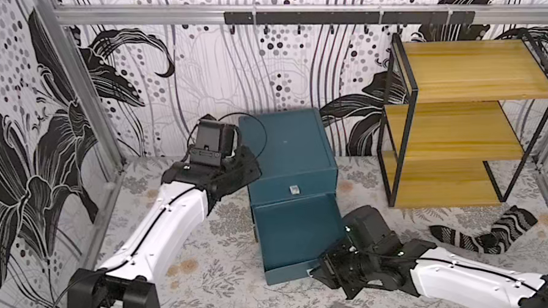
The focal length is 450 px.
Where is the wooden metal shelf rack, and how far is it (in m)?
(462, 121), 1.081 m
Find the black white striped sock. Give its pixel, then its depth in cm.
(517, 219), 107.5 cm
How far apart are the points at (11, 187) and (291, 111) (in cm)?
64.3
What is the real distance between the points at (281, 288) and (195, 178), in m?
0.419
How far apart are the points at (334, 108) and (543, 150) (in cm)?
59.5
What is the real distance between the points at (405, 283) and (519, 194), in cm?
64.8
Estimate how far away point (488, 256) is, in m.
1.025
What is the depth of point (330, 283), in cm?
82.1
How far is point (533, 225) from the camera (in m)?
1.091
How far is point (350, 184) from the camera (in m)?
1.182
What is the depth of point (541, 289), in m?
0.514
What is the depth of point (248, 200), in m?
0.933
